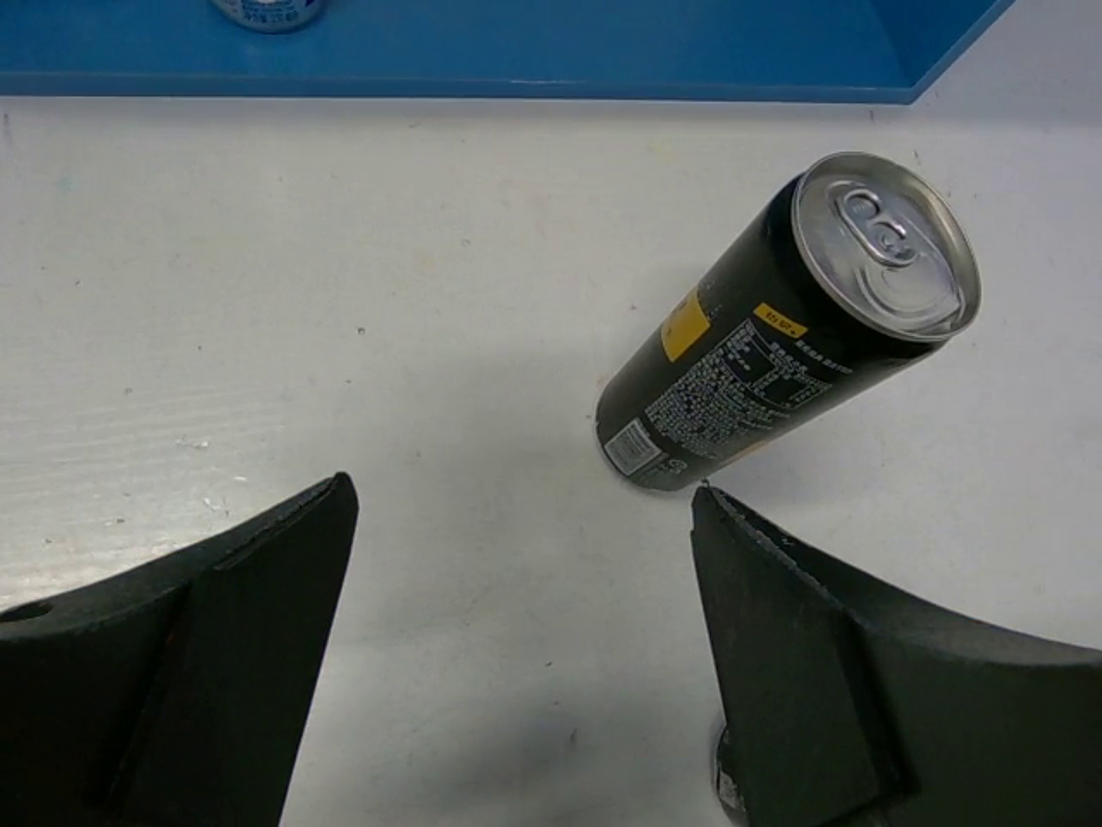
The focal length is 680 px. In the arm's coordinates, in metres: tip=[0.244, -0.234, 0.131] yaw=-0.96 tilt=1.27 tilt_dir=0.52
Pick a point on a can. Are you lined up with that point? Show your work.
Can: at (851, 279)
Spot straight below the gripper: (444, 572)
Offset right in the picture: about 0.071 m
Offset up in the picture: about 0.052 m
Picture right, in the arm's axes = (cos(yaw), sin(yaw)) = (cos(-0.96), sin(-0.96)) = (0.574, -0.819)
Picture up, in the arm's axes = (-sin(yaw), cos(yaw)) = (0.819, 0.574)
Move = offset right * picture right + offset up * picture up = 0.071 * (0.574, -0.819) + 0.052 * (0.819, 0.574) = (0.083, -0.028) m
Goal = tip + move = (0.244, -0.234) + (0.083, -0.028) = (0.327, -0.262) m
Length of the move = sqrt(0.083^2 + (-0.028)^2) = 0.088 m
Lined up (within 0.02 m)? 0.088 >= 0.02, so no
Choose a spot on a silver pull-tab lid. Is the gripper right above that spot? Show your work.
Silver pull-tab lid: at (882, 242)
Spot straight below the gripper: (444, 572)
Offset right in the picture: about 0.082 m
Offset up in the picture: about 0.065 m
Picture right, in the arm's axes = (cos(yaw), sin(yaw)) = (cos(-0.96), sin(-0.96)) = (0.574, -0.819)
Picture up, in the arm's axes = (-sin(yaw), cos(yaw)) = (0.819, 0.574)
Move = offset right * picture right + offset up * picture up = 0.082 * (0.574, -0.819) + 0.065 * (0.819, 0.574) = (0.100, -0.030) m
Goal = tip + move = (0.244, -0.234) + (0.100, -0.030) = (0.344, -0.264) m
Length of the move = sqrt(0.100^2 + (-0.030)^2) = 0.104 m
Lined up (within 0.02 m)? 0.104 >= 0.02, so no
